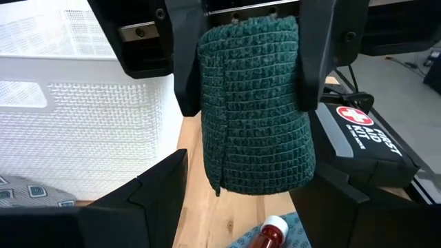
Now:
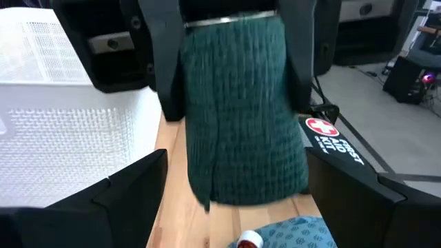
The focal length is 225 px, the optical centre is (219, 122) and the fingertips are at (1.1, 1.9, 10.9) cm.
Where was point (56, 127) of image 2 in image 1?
[90, 102]
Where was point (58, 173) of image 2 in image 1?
[92, 148]
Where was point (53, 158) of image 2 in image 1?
[87, 133]
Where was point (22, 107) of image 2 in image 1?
[60, 82]
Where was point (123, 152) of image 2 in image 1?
[151, 130]
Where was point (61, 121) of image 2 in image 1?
[95, 96]
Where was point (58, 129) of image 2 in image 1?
[91, 104]
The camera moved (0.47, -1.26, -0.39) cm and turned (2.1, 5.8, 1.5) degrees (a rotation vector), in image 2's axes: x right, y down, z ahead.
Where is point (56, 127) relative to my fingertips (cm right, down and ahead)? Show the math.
In image 1: (90, 102)
Lens distortion: small
Corrected for the turn = (90, 102) rotated by (-2.1, -5.8, -1.5) degrees = (58, 113)
Shift in y = 113 − 127 = -14 px
Pixels from centre = 113 − 122 = -9 px
Depth = (focal length × move down − pixels from centre × move ahead) / shift = (225 × (-1.26) − (-9) × (-0.39)) / (-14) = (-283.5 − 3.51) / (-14) = -287.01 / (-14) = 20.5 cm
Right of the camera ≈ -15.0 cm
Down from the camera ≈ 0.4 cm
From the fingertips = (right, down, depth) − fingertips = (-15.0, 0.4, 20.5) − (1.1, 1.9, 10.9) = (-16.1, -1.5, 9.6) cm
Would closing now pinch that exact spot? no
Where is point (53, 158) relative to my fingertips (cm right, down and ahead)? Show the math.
In image 1: (87, 133)
Lens distortion: small
Corrected for the turn = (87, 133) rotated by (-2.1, -5.8, -1.5) degrees = (54, 146)
Shift in y = 146 − 158 = -12 px
Pixels from centre = 146 − 122 = 24 px
Depth = (focal length × move down − pixels from centre × move ahead) / shift = (225 × (-1.26) − 24 × (-0.39)) / (-12) = (-283.5 − (-9.36)) / (-12) = -274.14 / (-12) = 22.8 cm
Right of the camera ≈ -17.0 cm
Down from the camera ≈ 3.7 cm
From the fingertips = (right, down, depth) − fingertips = (-17.0, 3.7, 22.8) − (1.1, 1.9, 10.9) = (-18.1, 1.8, 11.9) cm
Would closing now pinch that exact spot? no
